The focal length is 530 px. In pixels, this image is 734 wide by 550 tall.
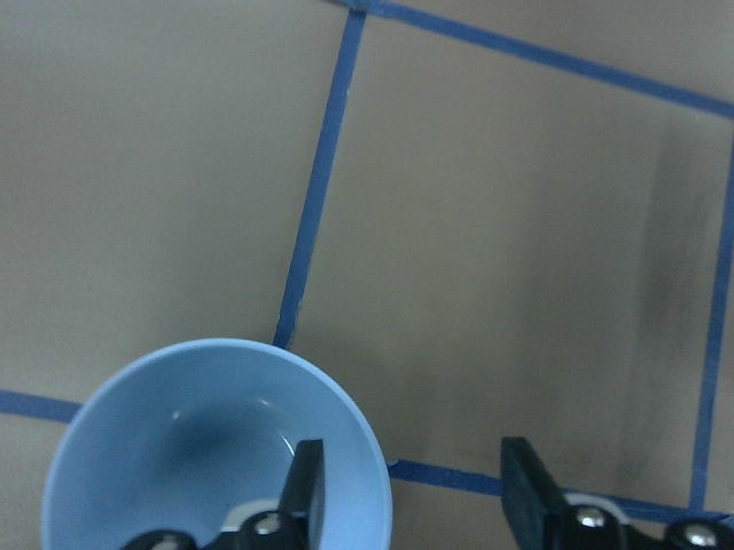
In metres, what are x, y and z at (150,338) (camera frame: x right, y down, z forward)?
(-0.108, 0.030, 0.261)

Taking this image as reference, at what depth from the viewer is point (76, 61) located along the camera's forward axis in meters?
0.267

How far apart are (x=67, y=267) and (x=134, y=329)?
4.4 centimetres

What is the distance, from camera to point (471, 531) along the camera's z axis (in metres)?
0.276

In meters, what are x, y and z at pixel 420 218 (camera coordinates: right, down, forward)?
(0.027, -0.032, 0.287)

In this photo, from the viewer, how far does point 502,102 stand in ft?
0.983

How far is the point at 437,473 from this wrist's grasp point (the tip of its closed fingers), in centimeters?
12.5

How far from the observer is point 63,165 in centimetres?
26.2

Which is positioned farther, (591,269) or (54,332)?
(591,269)

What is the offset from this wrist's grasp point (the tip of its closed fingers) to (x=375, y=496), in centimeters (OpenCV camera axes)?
(-1.0, 3.6, 6.6)

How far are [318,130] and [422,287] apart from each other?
10.0 cm

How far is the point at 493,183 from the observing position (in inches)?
11.61

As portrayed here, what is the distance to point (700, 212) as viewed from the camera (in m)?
0.313

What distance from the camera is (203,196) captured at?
0.271 metres

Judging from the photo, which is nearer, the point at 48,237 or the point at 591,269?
the point at 48,237

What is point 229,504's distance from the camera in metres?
0.257

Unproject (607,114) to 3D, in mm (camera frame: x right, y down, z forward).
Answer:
(138, -95, 309)

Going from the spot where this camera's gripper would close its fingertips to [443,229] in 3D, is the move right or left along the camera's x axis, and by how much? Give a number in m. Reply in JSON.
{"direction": "right", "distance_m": 0.027}

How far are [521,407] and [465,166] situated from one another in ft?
0.441

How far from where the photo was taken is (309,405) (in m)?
0.244

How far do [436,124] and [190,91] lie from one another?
131mm

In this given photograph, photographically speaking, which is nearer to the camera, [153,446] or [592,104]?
[153,446]

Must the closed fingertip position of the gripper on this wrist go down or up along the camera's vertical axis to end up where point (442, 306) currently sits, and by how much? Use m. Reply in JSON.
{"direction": "up", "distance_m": 0.042}

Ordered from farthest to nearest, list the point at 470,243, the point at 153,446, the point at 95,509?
the point at 470,243
the point at 153,446
the point at 95,509

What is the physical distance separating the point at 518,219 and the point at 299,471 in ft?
0.675

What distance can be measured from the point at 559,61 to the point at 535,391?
0.620 ft

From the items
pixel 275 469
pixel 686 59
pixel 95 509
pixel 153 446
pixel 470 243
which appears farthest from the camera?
pixel 686 59
